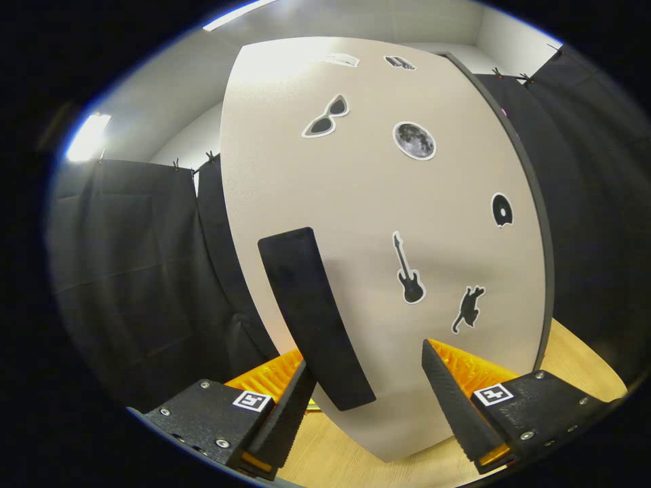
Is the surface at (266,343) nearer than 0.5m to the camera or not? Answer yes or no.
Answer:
no
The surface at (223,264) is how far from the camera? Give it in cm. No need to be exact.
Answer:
roughly 107cm
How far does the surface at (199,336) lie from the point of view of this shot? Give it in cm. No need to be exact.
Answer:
roughly 83cm
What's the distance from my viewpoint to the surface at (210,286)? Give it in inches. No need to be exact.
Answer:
roughly 41in
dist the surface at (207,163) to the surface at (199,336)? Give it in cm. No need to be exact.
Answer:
roughly 110cm
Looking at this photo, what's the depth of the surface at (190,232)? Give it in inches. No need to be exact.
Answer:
roughly 42in
